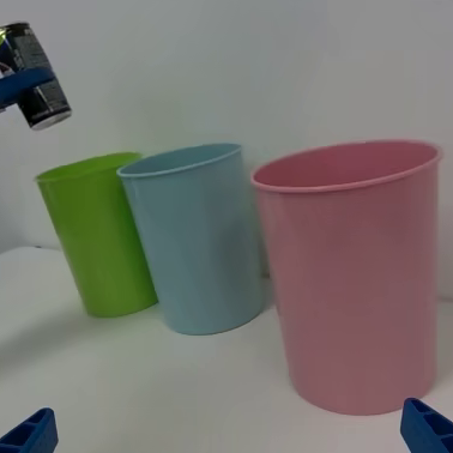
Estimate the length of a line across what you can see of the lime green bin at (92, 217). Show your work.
Physical size ~ 25.4 cm
Opposite edges: (87, 159), (125, 313)
Apparent size = sqrt((125 - 87)**2 + (313 - 159)**2) = 159 px
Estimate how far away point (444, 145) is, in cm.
48.1
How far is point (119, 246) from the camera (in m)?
0.649
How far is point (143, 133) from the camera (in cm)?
71.8
